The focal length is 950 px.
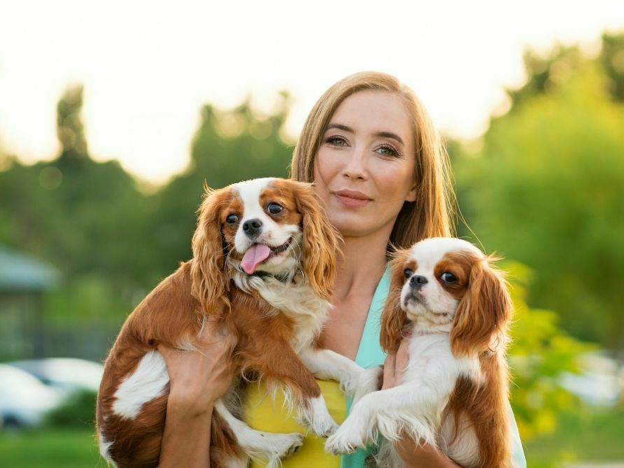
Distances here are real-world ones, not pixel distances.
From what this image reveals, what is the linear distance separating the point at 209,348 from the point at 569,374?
4.95 m

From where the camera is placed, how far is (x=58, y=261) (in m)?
52.4

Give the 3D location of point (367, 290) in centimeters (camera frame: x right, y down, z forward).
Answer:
(25, 26, 431)

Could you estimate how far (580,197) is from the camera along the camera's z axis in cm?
2398

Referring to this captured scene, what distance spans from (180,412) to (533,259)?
20.8m

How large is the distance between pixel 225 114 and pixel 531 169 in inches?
793

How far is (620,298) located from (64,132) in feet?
140

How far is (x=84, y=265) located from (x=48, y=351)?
44.6ft

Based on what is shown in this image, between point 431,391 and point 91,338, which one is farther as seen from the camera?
point 91,338

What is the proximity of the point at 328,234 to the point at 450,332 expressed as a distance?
72cm

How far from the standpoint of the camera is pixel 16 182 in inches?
2065

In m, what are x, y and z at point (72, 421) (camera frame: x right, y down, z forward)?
(-5.08, 3.98, 20.17)

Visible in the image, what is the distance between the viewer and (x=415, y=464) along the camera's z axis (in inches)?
140

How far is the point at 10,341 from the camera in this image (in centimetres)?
3888

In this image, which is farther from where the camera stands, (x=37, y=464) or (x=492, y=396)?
(x=37, y=464)

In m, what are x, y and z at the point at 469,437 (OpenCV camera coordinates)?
(0.61, 0.79, 3.69)

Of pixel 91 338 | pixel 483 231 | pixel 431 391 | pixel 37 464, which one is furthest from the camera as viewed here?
pixel 91 338

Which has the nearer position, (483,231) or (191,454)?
(191,454)

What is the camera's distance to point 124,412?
3850 mm

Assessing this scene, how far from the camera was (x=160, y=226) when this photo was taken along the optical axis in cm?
3819

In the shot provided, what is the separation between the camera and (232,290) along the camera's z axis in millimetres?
3947

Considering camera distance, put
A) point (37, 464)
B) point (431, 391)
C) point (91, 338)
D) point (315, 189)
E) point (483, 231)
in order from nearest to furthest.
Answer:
point (431, 391) < point (315, 189) < point (37, 464) < point (483, 231) < point (91, 338)

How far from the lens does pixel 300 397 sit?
373 cm
